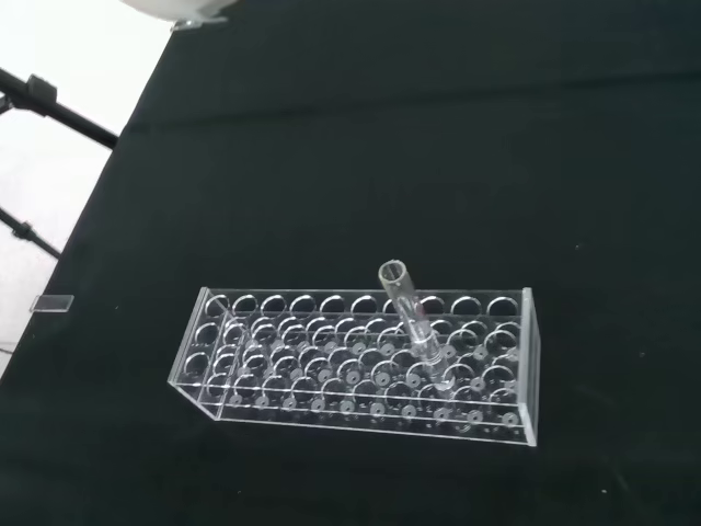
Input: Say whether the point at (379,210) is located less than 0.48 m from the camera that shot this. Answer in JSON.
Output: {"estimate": false}
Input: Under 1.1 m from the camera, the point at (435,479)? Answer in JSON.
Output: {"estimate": true}
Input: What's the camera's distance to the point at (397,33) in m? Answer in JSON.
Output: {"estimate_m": 0.746}
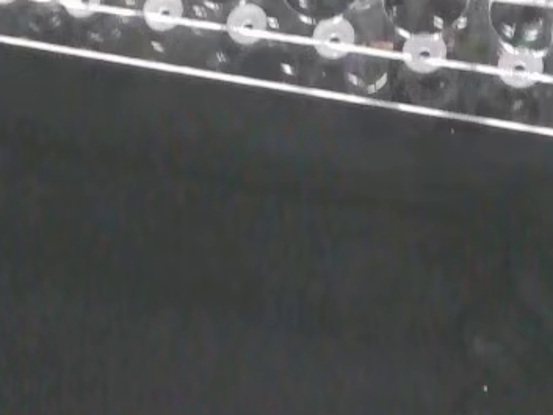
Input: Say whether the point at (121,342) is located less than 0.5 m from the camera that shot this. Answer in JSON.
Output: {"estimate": true}
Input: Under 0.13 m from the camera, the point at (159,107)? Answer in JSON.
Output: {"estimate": false}
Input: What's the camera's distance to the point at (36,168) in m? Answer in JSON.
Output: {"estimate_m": 0.257}
